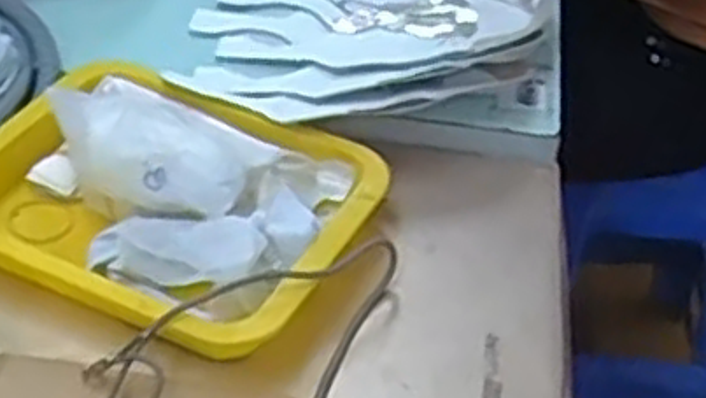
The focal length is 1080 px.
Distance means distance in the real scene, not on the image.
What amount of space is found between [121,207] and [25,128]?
0.094m

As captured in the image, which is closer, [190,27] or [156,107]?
[156,107]

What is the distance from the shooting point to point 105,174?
2.262ft

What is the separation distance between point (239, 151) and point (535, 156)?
220 mm

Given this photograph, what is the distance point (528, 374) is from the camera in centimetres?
64.8

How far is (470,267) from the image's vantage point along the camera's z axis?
72.2 centimetres

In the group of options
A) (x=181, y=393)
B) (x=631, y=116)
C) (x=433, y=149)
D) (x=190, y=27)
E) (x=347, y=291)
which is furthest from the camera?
(x=631, y=116)

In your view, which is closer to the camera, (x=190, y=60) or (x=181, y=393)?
(x=181, y=393)

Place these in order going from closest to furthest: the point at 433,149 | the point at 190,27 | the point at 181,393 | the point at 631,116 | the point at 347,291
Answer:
the point at 181,393 → the point at 347,291 → the point at 433,149 → the point at 190,27 → the point at 631,116

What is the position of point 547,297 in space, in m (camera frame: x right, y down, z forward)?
(0.128, 0.065, 0.703)

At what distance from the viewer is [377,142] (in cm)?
76.3

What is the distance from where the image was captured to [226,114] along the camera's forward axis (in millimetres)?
763

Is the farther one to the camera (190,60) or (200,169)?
(190,60)

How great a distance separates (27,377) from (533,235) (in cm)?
34.5

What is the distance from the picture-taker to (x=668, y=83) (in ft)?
3.603

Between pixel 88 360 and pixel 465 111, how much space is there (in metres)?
0.320

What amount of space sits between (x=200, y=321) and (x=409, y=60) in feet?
0.952

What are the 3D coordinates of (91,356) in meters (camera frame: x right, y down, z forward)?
(-0.154, 0.093, 0.647)

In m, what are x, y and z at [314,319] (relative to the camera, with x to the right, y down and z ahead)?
(-0.024, 0.076, 0.681)

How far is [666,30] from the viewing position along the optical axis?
1.069 meters

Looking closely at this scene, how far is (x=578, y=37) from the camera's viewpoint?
3.460 feet

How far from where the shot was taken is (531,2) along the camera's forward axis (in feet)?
2.926

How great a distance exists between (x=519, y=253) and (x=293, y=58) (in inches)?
9.34
